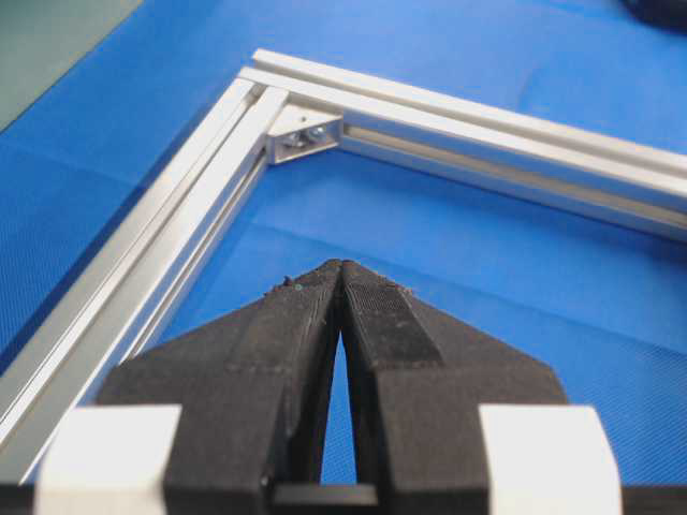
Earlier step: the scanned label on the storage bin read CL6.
Query: Which lies at the greater depth: pixel 563,129 or pixel 103,273? Answer in a sentence.
Result: When pixel 563,129 and pixel 103,273 are compared by camera distance, the farther is pixel 563,129.
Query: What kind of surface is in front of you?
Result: It is a surface covered in blue, textured material.
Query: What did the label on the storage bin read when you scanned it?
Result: The storage bin's label read CL6.
Query: Depth ordering question: pixel 20,55 in front of pixel 559,224 relative to the camera? True or false?
Result: false
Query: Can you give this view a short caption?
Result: Gripper over a blue surface framed by metal rails
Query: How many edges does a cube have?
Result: Twelve edges
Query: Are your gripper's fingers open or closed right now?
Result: Closed, or very nearly so.
Query: distance from camera to the corner bracket at 305,135? No need to be exact. Answer in a sentence.
Result: The range from the camera to the corner bracket at 305,135 is 0.35m.
